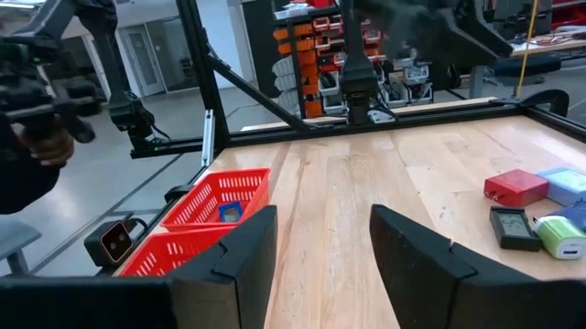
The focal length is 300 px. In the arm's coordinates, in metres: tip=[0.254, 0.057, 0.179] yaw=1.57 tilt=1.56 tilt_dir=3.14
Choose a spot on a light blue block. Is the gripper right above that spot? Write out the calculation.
Light blue block: pixel (566, 191)
Spot straight below the gripper: below the image
Offset right in the image ≈ 0.295 m
Offset up in the image ≈ 0.226 m
Image right, in the arm's axes = (cos(yaw), sin(yaw)) = (cos(1.57), sin(1.57)) = (0.001, 1.000)
Image up, in the arm's axes = (-sin(yaw), cos(yaw)) = (-1.000, 0.001)
Move = offset right × image right + offset up × image up = 0.295 × (0.001, 1.000) + 0.226 × (-1.000, 0.001) = (-0.226, 0.295) m
Target = tip + move = (0.254, 0.057) + (-0.226, 0.295) = (0.028, 0.352) m
Distance to move = √((-0.226)² + 0.295²) = 0.372 m
Lined up (within 0.02 m)? 0.372 ≥ 0.02, so no
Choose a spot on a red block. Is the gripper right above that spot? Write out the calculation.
Red block: pixel (515, 188)
Spot straight below the gripper: below the image
Offset right in the image ≈ 0.245 m
Offset up in the image ≈ 0.240 m
Image right, in the arm's axes = (cos(yaw), sin(yaw)) = (cos(1.57), sin(1.57)) = (0.001, 1.000)
Image up, in the arm's axes = (-sin(yaw), cos(yaw)) = (-1.000, 0.001)
Move = offset right × image right + offset up × image up = 0.245 × (0.001, 1.000) + 0.240 × (-1.000, 0.001) = (-0.240, 0.245) m
Target = tip + move = (0.254, 0.057) + (-0.240, 0.245) = (0.014, 0.302) m
Distance to move = √((-0.240)² + 0.245²) = 0.343 m
Lined up (within 0.02 m)? 0.343 ≥ 0.02, so no
